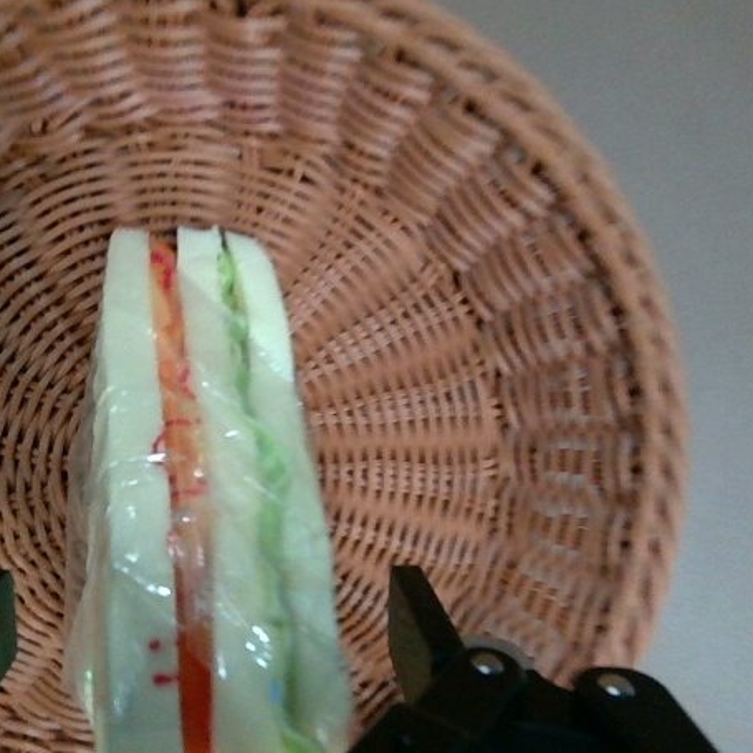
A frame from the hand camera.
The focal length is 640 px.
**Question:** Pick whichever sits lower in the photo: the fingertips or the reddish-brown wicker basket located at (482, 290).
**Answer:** The fingertips

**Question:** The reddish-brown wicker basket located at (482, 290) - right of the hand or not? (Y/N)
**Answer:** Y

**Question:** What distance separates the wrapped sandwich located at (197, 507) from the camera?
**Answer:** ~13.7 centimeters

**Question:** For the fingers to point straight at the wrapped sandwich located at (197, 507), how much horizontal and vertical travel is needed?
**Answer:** Left: 0.7 centimeters, up: 2.6 centimeters

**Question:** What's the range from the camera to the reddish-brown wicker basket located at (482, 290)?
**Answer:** ~21.1 centimeters

